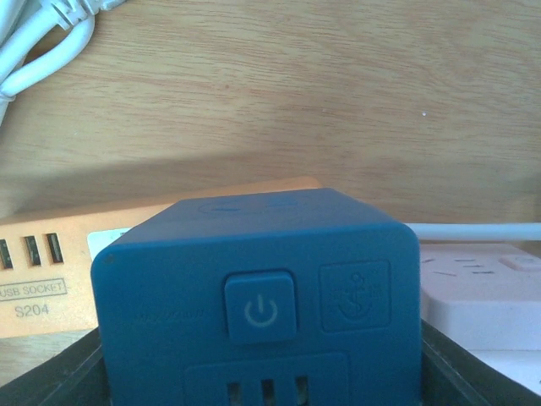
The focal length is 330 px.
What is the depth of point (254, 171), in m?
0.154
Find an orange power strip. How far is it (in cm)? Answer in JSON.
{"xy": [49, 249], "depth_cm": 13.2}
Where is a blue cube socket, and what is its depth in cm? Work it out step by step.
Location: (262, 299)
Opposite edges: (95, 297), (418, 297)
Apparent size = 418 − 95 = 323 px
Actual size ≈ 5.8 cm
Distance = focal length × actual size / apparent size = 330 × 5.8 / 323 = 5.9 cm
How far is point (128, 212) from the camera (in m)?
0.128
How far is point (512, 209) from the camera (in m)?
0.151
